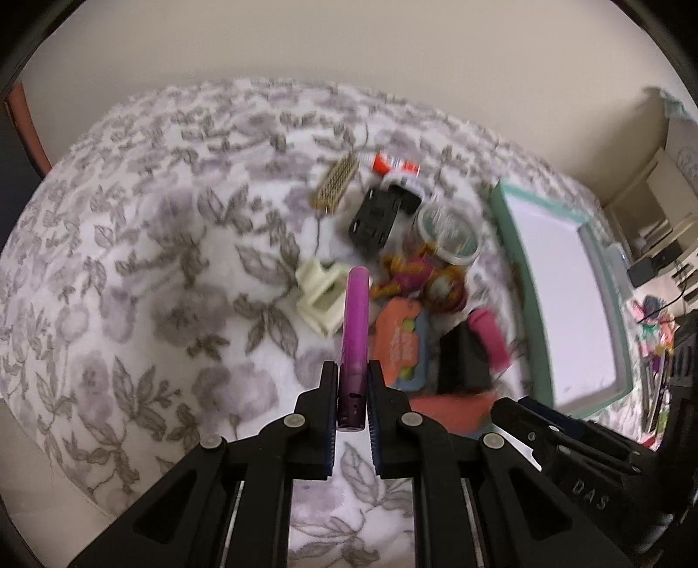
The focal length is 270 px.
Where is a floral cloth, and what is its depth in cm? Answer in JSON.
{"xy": [130, 271], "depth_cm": 19.7}
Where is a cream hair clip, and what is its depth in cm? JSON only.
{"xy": [320, 292], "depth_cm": 19.6}
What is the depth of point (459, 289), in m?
0.203
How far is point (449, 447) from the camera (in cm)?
6.5
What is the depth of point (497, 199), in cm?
28.0
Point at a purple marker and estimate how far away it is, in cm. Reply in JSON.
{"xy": [356, 331], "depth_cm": 11.3}
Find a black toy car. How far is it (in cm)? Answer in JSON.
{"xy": [374, 216], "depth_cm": 23.2}
